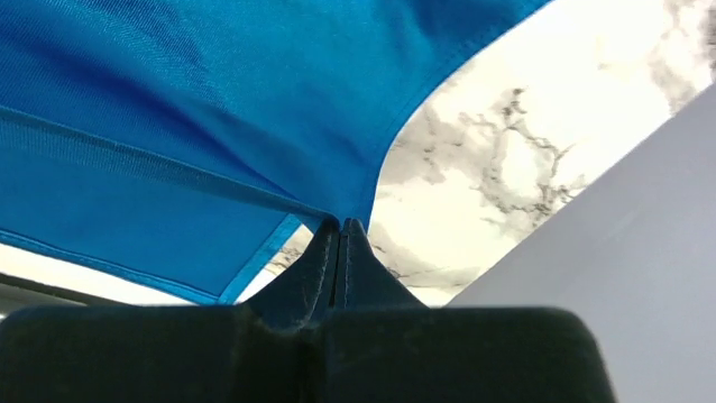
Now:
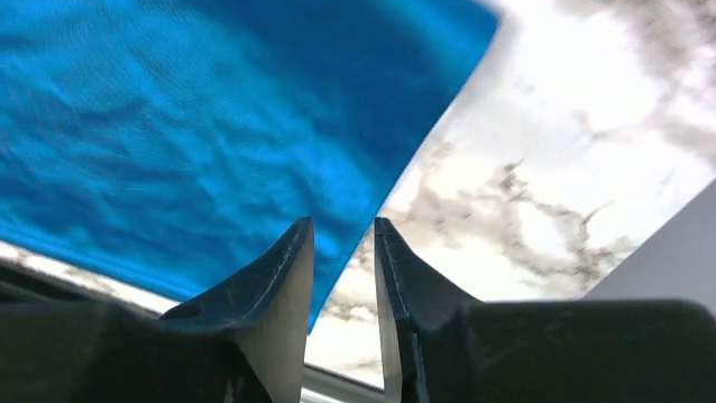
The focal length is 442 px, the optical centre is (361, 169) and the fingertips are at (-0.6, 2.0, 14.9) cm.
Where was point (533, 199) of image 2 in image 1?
[525, 130]
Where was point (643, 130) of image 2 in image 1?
[641, 65]
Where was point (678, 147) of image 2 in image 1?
[655, 86]
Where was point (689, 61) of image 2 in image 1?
out of view
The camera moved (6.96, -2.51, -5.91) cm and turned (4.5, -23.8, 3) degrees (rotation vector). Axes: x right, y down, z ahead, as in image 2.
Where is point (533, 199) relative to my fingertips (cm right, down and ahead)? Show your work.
In image 1: (525, 130)
Lens distortion: small
Corrected for the turn = (525, 130) rotated by (-4.5, 23.8, -3) degrees = (786, 142)
Parallax in x = 786 - 533 = 253 px
Pixels from centre = 786 - 361 = 425 px
Depth = (focal length · move right - pixels from centre · move ahead) / parallax = (442 · 6.96 - 425 · (-5.91)) / 253 = (3076.32 - (-2511.75)) / 253 = 5588.07 / 253 = 22.1 cm
Right of the camera = (x - centre x) · depth / focal length = (533 - 361) · 22.1 / 442 = 8.6 cm
Down from the camera = (y - centre y) · depth / focal length = (199 - 169) · 22.1 / 442 = 1.5 cm
From the fingertips = (right, down, depth) - fingertips = (8.6, 1.5, 22.1) - (-0.6, 2.0, 14.9) = (9.2, -0.5, 7.2) cm
Would closing now pinch that exact spot? no
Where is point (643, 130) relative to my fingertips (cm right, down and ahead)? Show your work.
In image 1: (641, 65)
Lens distortion: small
Corrected for the turn = (641, 65) rotated by (-4.5, 23.8, -3) degrees = (997, 31)
Parallax in x = 997 - 643 = 354 px
Pixels from centre = 997 - 361 = 636 px
Depth = (focal length · move right - pixels from centre · move ahead) / parallax = (442 · 6.96 - 636 · (-5.91)) / 354 = (3076.32 - (-3758.76)) / 354 = 6835.08 / 354 = 19.3 cm
Right of the camera ≈ 12.5 cm
Down from the camera ≈ -1.7 cm
From the fingertips = (right, down, depth) - fingertips = (12.5, -1.7, 19.3) - (-0.6, 2.0, 14.9) = (13.1, -3.7, 4.4) cm
Would closing now pinch that exact spot? no
